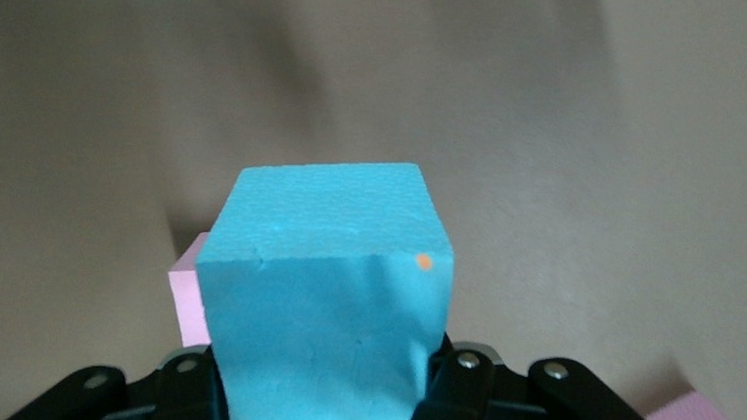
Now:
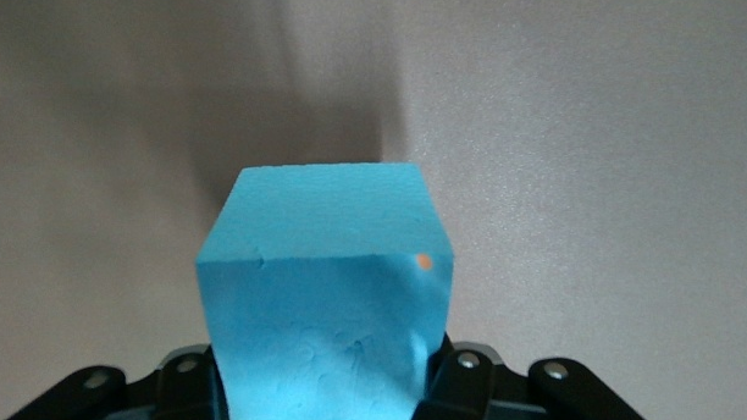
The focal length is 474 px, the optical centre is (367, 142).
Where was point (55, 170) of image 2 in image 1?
[75, 178]
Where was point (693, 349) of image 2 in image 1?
[469, 244]
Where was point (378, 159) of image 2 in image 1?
[248, 146]
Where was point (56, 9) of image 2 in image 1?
[72, 89]
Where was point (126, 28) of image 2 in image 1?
[107, 94]
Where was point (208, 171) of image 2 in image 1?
[156, 167]
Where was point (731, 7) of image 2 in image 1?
[422, 34]
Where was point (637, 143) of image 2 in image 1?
[393, 116]
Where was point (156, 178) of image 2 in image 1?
[129, 175]
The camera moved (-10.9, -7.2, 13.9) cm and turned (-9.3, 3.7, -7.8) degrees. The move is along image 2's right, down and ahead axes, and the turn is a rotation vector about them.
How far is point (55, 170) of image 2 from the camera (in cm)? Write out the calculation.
Same point in image 1: (75, 178)
Lens distortion: small
With the camera's turn undone = (75, 178) rotated by (9.3, -3.7, 7.8) degrees = (31, 57)
Shift in y = 57 - 170 = -113 px
Pixels from centre = 57 - 142 = -85 px
Depth = (focal length * move down - pixels from centre * move ahead) / shift = (474 * (-7.2) - (-85) * 13.9) / (-113) = (-3412.8 - (-1181.5)) / (-113) = -2231.3 / (-113) = 19.7 cm
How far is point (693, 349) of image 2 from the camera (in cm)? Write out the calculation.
Same point in image 1: (469, 244)
Lens distortion: small
With the camera's turn undone = (469, 244) rotated by (9.3, -3.7, 7.8) degrees = (426, 175)
Shift in x = 426 - 693 = -267 px
Pixels from centre = 426 - 367 = 59 px
Depth = (focal length * move right - pixels from centre * move ahead) / shift = (474 * (-10.9) - 59 * 13.9) / (-267) = (-5166.6 - 820.1) / (-267) = -5986.7 / (-267) = 22.4 cm
